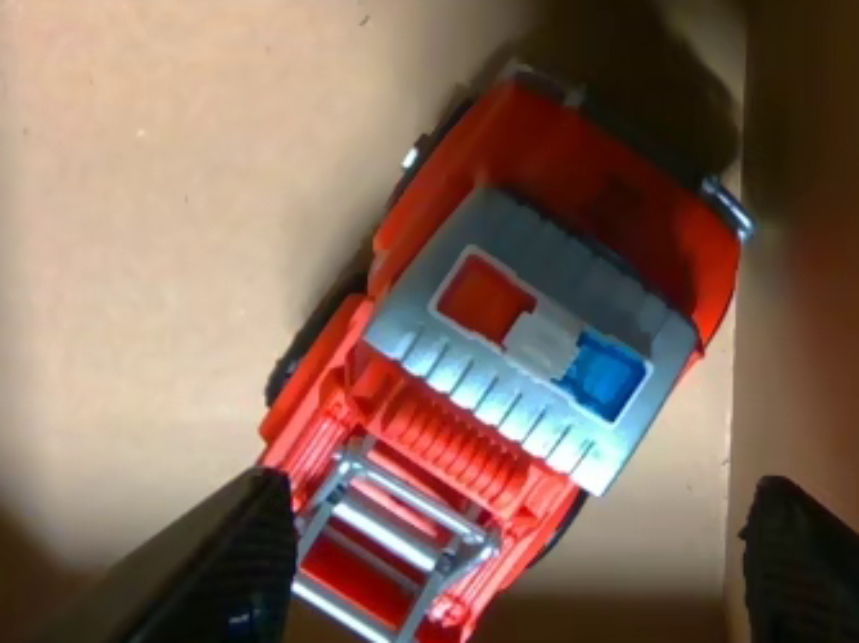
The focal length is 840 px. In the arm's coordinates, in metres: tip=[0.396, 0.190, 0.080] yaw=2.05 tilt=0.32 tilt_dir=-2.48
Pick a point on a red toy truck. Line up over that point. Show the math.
Red toy truck: at (479, 369)
Spot straight below the gripper: (517, 470)
Gap right in the image ≈ -0.004 m
Gap up in the image ≈ 0.016 m
Image right, in the arm's axes = (cos(yaw), sin(yaw)) = (cos(2.05), sin(2.05)) = (-0.461, 0.887)
Image up, in the arm's axes = (-sin(yaw), cos(yaw)) = (-0.887, -0.461)
Move = gap right · image right + gap up · image up = -0.004 · (-0.461, 0.887) + 0.016 · (-0.887, -0.461) = (-0.012, -0.011) m
Goal = tip + move = (0.396, 0.190) + (-0.012, -0.011) = (0.384, 0.179) m
Distance to move = √((-0.012)² + (-0.011)²) = 0.016 m
Lined up before moving (within 0.02 m)? 0.016 < 0.02, so yes
